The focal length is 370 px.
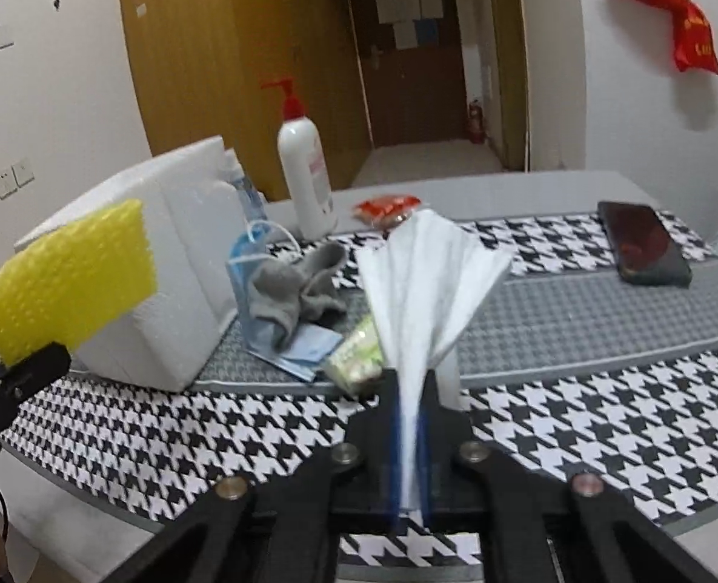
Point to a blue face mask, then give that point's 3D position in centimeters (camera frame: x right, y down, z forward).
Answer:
[251, 260], at (-7.8, -2.2, 25.8)

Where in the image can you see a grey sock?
(296,289)

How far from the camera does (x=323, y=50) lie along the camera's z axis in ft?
7.40

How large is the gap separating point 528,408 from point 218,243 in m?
0.29

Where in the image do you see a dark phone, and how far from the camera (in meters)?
(643, 241), 0.293 meters

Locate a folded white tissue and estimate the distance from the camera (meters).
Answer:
(429, 289), 0.128 meters

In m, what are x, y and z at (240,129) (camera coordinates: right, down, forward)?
(-0.512, -0.667, 1.398)

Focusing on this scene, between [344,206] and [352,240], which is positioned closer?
[352,240]

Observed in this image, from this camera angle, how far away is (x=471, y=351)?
256mm

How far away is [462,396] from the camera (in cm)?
22.7

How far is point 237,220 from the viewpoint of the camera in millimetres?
353

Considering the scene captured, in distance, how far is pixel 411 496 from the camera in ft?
0.32

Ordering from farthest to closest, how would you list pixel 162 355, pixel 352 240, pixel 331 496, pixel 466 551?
pixel 352 240
pixel 162 355
pixel 466 551
pixel 331 496

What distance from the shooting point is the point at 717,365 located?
171mm

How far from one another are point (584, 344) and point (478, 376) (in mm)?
84

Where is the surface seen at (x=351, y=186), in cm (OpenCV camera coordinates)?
(-7.4, -84.1, 291.3)

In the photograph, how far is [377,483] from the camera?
0.238 feet

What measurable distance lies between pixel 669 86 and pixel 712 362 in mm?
1376

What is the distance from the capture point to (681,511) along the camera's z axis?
4.45 inches

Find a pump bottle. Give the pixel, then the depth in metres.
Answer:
(304, 169), 0.406 metres

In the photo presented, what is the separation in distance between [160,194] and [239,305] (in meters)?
0.11

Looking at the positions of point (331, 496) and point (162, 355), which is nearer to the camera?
point (331, 496)

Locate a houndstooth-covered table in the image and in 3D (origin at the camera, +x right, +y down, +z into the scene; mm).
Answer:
[678, 417], at (197, 83, 158)
